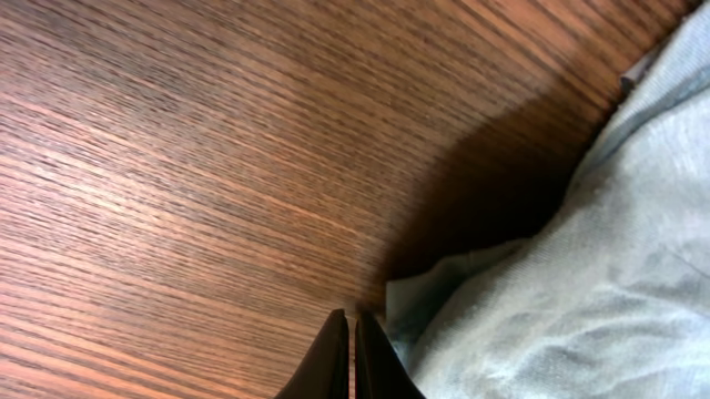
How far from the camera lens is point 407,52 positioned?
3.11 inches

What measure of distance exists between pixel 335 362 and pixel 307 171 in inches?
1.72

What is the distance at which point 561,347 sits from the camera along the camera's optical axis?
111 mm

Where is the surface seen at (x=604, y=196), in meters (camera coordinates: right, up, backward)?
(0.064, 0.001, -0.092)

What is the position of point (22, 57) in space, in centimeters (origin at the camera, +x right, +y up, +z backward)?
(-6.7, 2.9, -7.2)

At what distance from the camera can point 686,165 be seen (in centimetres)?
9.2

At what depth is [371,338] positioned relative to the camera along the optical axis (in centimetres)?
7.5

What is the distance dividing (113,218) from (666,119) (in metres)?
0.137

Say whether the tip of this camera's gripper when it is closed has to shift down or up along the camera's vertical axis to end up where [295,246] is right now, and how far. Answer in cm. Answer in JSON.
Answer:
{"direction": "up", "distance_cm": 2.1}

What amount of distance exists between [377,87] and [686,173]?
0.084 metres

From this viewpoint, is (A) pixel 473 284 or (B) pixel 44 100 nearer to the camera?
(B) pixel 44 100

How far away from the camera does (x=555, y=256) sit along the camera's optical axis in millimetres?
93

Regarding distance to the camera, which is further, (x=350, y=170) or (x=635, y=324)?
(x=635, y=324)

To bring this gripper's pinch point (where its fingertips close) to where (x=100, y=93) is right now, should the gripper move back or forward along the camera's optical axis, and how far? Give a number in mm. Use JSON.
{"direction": "back", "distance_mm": 19}

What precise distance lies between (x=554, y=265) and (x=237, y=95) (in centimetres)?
8.9

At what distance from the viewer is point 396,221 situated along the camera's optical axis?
0.096m

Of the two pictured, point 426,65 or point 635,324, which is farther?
point 635,324

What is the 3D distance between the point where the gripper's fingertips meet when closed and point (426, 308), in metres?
0.023

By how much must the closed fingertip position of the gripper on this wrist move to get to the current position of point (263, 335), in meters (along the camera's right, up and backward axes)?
(-0.027, -0.007, -0.012)

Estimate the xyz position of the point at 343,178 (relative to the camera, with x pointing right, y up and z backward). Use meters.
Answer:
(-0.003, 0.005, -0.090)

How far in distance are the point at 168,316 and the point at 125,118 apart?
5.6 centimetres

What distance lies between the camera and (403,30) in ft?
0.253

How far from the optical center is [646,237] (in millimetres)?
98

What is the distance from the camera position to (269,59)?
77 millimetres

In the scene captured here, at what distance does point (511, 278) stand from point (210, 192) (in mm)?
80
